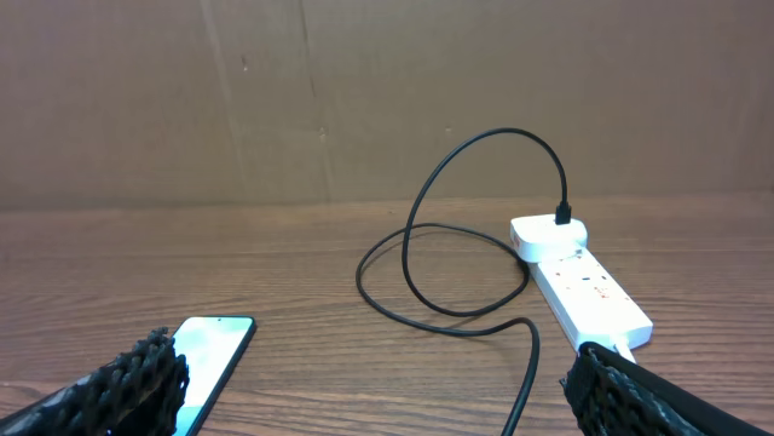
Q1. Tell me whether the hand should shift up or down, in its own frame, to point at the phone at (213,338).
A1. down

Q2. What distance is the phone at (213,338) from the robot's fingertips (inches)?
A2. 12.5 in

